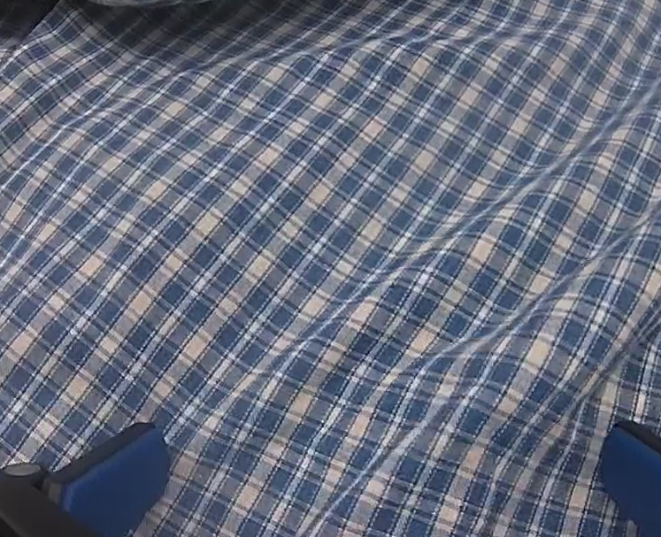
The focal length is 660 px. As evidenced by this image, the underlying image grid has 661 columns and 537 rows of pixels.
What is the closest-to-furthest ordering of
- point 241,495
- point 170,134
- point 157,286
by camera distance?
1. point 241,495
2. point 157,286
3. point 170,134

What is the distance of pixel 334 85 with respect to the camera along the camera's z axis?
185 mm

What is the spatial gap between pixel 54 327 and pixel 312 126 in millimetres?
87

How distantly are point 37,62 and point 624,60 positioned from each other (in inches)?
7.25

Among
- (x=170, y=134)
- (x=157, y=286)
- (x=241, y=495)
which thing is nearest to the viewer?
(x=241, y=495)

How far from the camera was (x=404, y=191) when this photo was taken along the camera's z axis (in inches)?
6.86

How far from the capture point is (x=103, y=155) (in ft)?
0.577

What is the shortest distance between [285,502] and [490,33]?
0.149m

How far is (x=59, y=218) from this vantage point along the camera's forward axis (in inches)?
6.54

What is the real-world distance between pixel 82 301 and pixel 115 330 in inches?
0.45

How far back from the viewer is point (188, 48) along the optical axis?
195mm

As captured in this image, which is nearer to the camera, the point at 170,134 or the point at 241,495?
the point at 241,495

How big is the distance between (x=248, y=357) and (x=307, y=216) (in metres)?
0.040

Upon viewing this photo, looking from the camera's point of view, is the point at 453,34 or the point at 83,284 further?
the point at 453,34

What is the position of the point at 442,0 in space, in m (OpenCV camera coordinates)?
(0.035, -0.087, 0.199)

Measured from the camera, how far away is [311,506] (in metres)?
0.136

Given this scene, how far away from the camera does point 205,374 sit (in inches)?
6.04

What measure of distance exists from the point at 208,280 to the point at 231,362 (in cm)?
2.1

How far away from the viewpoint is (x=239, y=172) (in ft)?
0.565

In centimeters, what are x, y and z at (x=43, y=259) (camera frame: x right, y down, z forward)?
(-7.4, -0.2, 16.0)

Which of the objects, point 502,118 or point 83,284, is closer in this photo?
point 83,284

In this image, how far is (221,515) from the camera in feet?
0.444

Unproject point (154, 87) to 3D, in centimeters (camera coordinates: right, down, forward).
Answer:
(-5.4, -5.4, 18.9)
